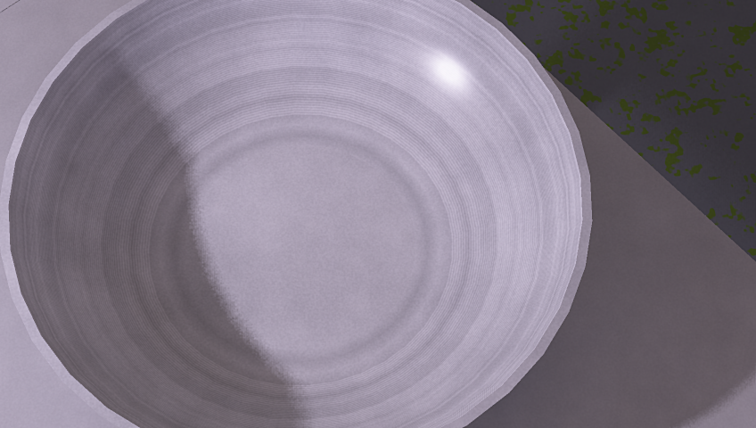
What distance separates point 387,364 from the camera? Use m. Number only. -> 0.469
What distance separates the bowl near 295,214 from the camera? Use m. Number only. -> 0.496
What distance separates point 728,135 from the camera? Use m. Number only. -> 1.118
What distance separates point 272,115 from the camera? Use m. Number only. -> 0.512
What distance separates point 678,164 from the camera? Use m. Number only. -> 1.106
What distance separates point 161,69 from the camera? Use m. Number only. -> 0.501
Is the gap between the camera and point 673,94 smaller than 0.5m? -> Nope
